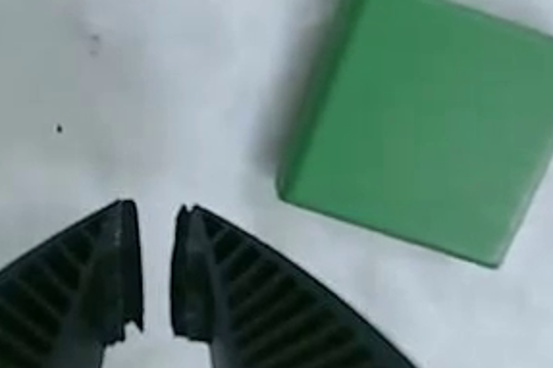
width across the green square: 0.04 meters
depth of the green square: 0.13 meters
